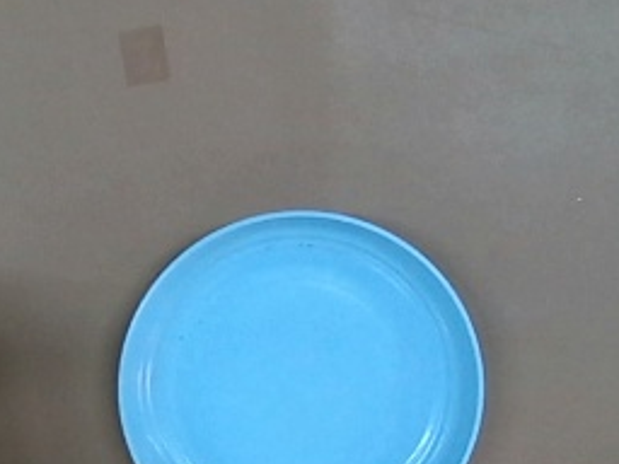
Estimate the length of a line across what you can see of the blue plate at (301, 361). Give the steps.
Real span ≈ 19.9 cm
Edge pixels: (119, 387), (482, 387)
Span in pixels = 482 − 119 = 363 px
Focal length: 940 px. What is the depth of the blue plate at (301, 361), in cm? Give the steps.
Distance from the camera = focal length × real span / span in pixels = 940 × 19.9 / 363 = 51.5 cm
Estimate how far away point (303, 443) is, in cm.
53.3
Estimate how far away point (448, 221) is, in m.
0.514
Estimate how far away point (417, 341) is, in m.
0.517
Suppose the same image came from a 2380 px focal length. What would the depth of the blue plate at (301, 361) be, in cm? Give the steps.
Distance from the camera = focal length × real span / span in pixels = 2380 × 19.9 / 363 = 130.5 cm
